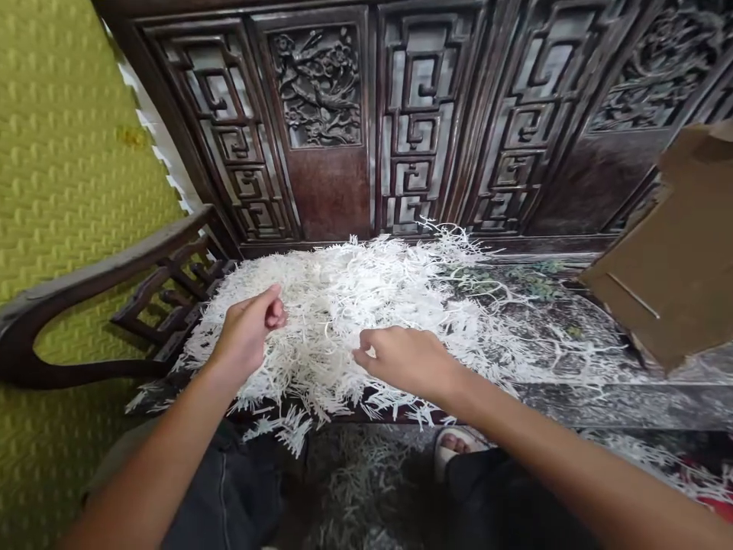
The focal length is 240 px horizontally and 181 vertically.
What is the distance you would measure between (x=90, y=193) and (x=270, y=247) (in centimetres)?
36.9

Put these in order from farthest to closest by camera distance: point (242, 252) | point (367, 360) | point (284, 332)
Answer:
1. point (242, 252)
2. point (284, 332)
3. point (367, 360)

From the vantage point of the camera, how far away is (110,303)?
1.353 feet

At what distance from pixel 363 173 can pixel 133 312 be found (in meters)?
0.554

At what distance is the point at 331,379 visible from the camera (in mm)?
347

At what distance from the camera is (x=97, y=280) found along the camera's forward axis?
1.014 feet

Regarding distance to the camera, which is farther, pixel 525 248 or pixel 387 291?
pixel 525 248

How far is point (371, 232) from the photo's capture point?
2.180ft

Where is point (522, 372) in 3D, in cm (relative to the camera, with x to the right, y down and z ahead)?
(26.4, 22.1, 42.9)

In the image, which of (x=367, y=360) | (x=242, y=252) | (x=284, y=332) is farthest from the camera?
(x=242, y=252)

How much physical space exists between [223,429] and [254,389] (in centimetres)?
8.6

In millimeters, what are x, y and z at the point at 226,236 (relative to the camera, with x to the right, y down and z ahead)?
(-393, -142, 642)

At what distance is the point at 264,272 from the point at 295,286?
0.103 m

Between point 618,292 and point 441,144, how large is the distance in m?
0.546

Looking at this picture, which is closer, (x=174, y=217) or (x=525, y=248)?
(x=174, y=217)

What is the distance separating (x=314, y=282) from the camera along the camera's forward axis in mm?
565

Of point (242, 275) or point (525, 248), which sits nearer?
point (242, 275)

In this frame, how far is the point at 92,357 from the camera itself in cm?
37.6

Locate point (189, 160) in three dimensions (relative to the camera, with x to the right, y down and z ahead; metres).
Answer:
(-0.392, -0.333, 0.501)

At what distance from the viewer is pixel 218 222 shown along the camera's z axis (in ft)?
1.972

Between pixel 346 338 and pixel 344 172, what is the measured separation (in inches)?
17.77

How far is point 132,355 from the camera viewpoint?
0.488 meters

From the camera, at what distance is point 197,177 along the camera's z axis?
523 mm
